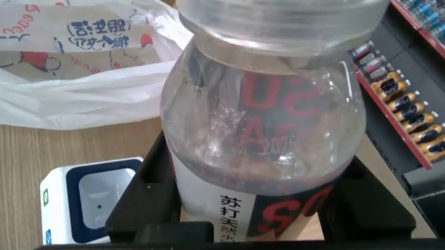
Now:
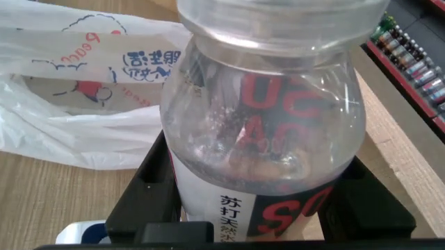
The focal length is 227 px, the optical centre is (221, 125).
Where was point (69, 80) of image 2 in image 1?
[13, 51]
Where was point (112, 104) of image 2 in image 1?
[63, 73]
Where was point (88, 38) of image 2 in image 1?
[28, 9]
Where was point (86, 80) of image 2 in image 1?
[31, 51]
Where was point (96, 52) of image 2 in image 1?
[38, 23]
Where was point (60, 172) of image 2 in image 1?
[28, 136]
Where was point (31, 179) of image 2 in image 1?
[2, 143]
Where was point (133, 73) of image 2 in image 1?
[80, 42]
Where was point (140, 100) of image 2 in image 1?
[91, 68]
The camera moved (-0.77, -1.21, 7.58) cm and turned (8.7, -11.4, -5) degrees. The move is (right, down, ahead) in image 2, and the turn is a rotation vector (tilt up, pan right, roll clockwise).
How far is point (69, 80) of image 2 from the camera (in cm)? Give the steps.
Same point in image 1: (13, 51)
Lens distortion: small
Without the rotation = (13, 51) rotated by (-8.7, 11.4, 5) degrees = (94, 82)
Parallax in x = 94 - 69 = 25 px
Pixels from centre = 94 - 221 = -127 px
Depth = (focal length * move right - pixels from centre * move ahead) / parallax = (227 * (-0.77) - (-127) * 7.58) / 25 = (-174.79 - (-962.66)) / 25 = 787.87 / 25 = 31.5 cm
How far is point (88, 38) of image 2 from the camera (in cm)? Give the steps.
Same point in image 1: (28, 9)
Lens distortion: small
Without the rotation = (28, 9) rotated by (-8.7, 11.4, 5) degrees = (111, 49)
Parallax in x = 111 - 88 = 23 px
Pixels from centre = 111 - 221 = -110 px
Depth = (focal length * move right - pixels from centre * move ahead) / parallax = (227 * (-0.77) - (-110) * 7.58) / 23 = (-174.79 - (-833.8)) / 23 = 659.01 / 23 = 28.7 cm
